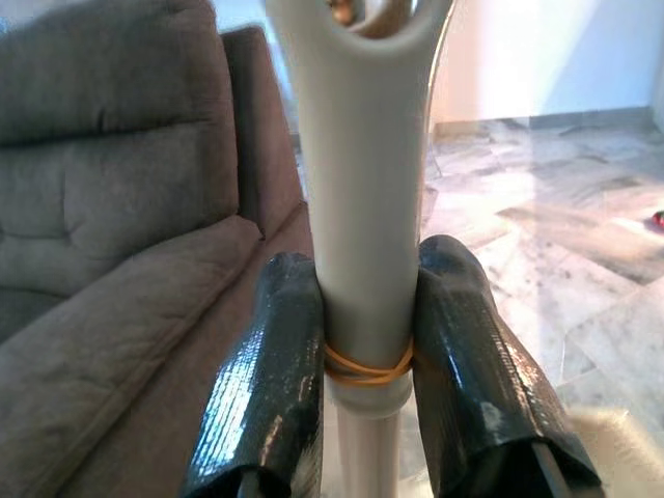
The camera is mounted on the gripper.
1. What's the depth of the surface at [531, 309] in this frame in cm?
Roughly 109.7 cm.
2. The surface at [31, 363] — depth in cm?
Roughly 45.2 cm.
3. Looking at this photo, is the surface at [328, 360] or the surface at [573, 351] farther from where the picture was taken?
The surface at [573, 351].
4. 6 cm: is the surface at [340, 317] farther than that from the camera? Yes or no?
Yes.
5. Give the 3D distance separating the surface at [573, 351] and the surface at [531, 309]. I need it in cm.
Roughly 16.0 cm.
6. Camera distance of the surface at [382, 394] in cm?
Roughly 9.0 cm.
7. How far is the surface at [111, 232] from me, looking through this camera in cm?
Roughly 76.1 cm.
